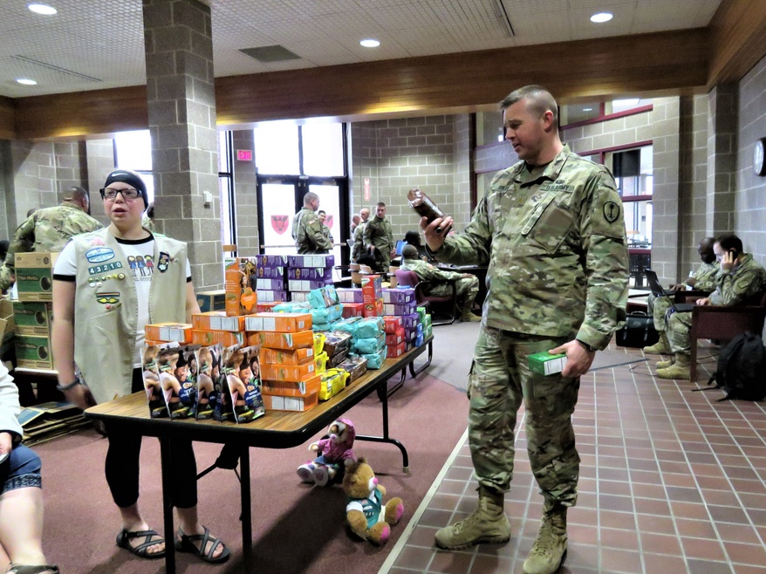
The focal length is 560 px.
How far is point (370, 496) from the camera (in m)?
2.400
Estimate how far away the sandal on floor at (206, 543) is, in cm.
223.6
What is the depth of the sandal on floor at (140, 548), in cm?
228.9
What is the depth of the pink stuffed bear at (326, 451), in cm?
278.7
